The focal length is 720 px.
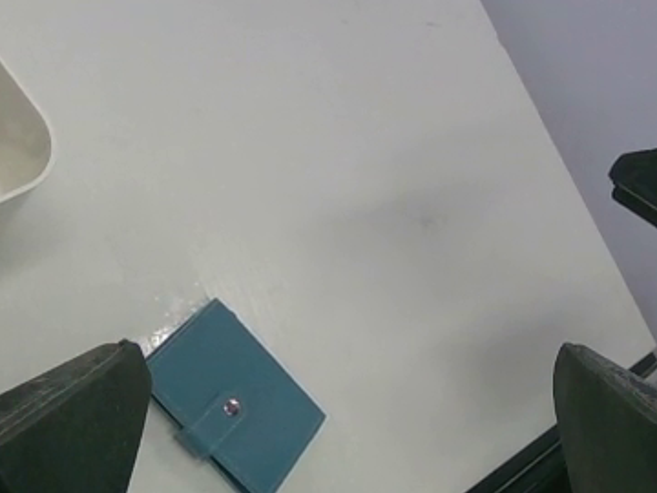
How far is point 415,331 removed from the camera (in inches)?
21.44

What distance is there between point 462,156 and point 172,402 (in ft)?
1.286

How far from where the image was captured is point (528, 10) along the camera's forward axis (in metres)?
0.872

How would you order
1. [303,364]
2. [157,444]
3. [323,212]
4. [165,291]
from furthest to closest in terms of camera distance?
[323,212] > [303,364] > [165,291] > [157,444]

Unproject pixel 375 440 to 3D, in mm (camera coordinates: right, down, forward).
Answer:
(31, 131, 482)

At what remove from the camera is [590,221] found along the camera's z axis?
0.775 meters

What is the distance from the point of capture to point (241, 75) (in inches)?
21.34

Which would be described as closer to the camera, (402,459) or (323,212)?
(402,459)

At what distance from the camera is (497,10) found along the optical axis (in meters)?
0.903

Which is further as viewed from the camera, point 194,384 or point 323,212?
point 323,212

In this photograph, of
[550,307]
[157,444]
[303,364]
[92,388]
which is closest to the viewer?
[92,388]

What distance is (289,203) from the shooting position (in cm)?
52.0

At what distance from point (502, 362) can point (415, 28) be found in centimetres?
34.0

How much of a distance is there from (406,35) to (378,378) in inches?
13.98

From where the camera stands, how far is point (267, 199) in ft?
1.668

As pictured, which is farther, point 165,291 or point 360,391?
point 360,391

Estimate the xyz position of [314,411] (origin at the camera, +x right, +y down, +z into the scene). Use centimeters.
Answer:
(-0.9, 10.2, 44.4)

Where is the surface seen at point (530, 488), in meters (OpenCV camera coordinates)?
(0.156, 0.187, 0.542)

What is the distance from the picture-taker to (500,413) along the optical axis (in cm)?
56.8

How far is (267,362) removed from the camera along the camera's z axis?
437 mm

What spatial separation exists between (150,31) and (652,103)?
0.561 meters

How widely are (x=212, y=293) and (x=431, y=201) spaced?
0.790ft

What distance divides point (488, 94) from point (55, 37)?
17.48 inches
